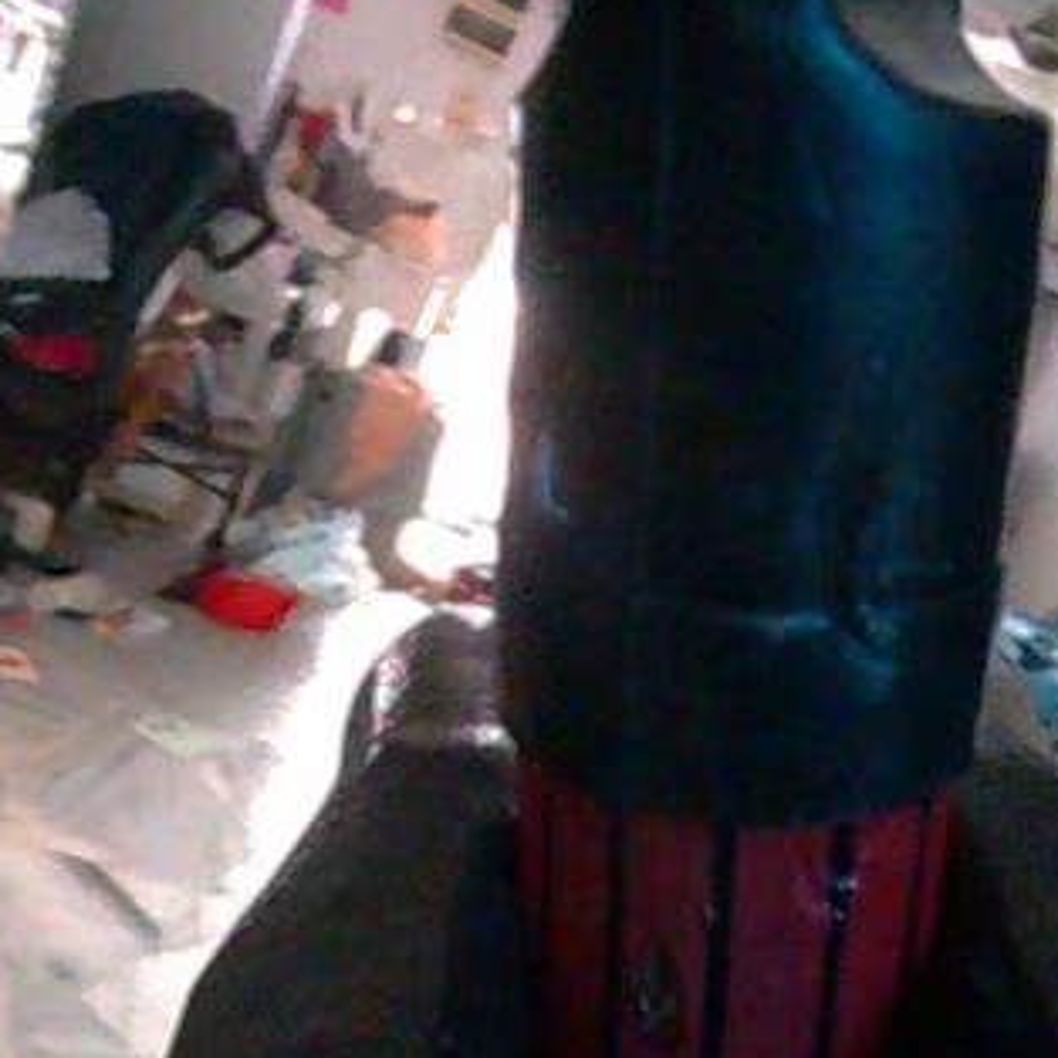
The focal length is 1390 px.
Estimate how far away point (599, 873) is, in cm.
6.2
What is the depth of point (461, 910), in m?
0.063
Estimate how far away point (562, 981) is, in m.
0.065
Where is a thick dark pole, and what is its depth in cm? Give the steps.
Pixel: (765, 755)
Opposite edges: (506, 589), (992, 615)
Size in pixels = √((992 - 506)² + (615 - 589)²) = 487 px
Real size ≈ 2.1 cm
Distance = focal length · real size / size in pixels = 1390 · 2.1 / 487 = 6.0 cm
